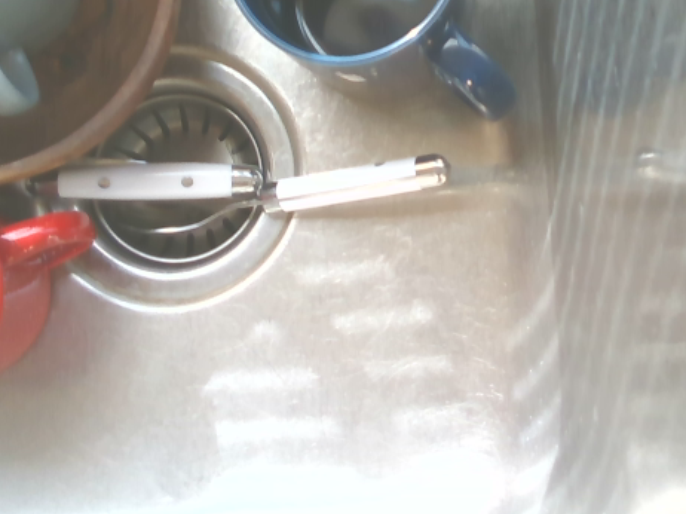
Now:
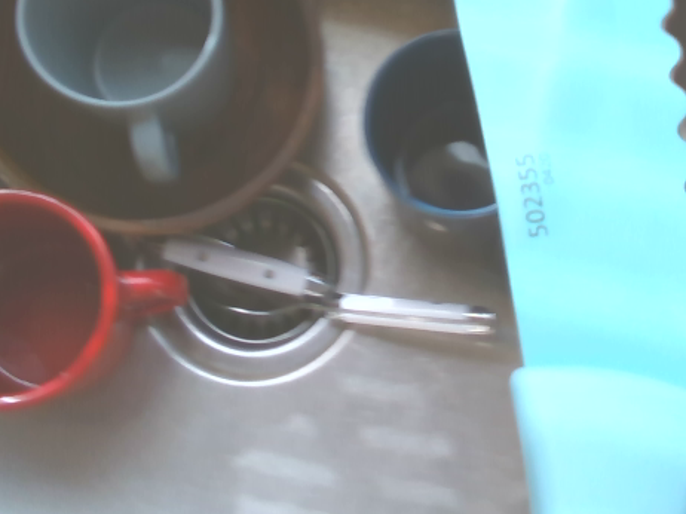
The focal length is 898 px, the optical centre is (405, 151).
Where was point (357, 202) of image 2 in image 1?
[266, 74]
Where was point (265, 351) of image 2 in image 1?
[208, 265]
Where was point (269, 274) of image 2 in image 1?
[187, 181]
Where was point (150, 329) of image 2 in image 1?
[73, 276]
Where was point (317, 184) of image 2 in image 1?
[215, 65]
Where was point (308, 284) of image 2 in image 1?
[234, 181]
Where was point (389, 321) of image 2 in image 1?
[335, 197]
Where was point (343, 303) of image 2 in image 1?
[279, 191]
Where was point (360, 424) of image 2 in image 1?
[331, 314]
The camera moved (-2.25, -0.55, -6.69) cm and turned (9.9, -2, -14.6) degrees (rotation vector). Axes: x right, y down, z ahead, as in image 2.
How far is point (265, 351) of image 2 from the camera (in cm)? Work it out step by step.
Same point in image 1: (208, 265)
Lens distortion: small
With the camera's turn undone = (208, 265) rotated by (-9.9, 2, 14.6) degrees = (192, 373)
Shift in x = 192 - 265 = -73 px
Pixels from centre = 192 - 405 = -213 px
Depth = (focal length × move right - pixels from centre × move ahead) / shift = (898 × (-2.25) - (-213) × (-6.69)) / (-73) = (-2020.5 - 1424.97) / (-73) = -3445.47 / (-73) = 47.2 cm
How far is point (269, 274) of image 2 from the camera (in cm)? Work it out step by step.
Same point in image 1: (187, 181)
Lens distortion: small
With the camera's turn undone = (187, 181) rotated by (-9.9, 2, 14.6) degrees = (196, 283)
Shift in x = 196 - 269 = -73 px
Pixels from centre = 196 - 405 = -209 px
Depth = (focal length × move right - pixels from centre × move ahead) / shift = (898 × (-2.25) - (-209) × (-6.69)) / (-73) = (-2020.5 - 1398.21) / (-73) = -3418.71 / (-73) = 46.8 cm
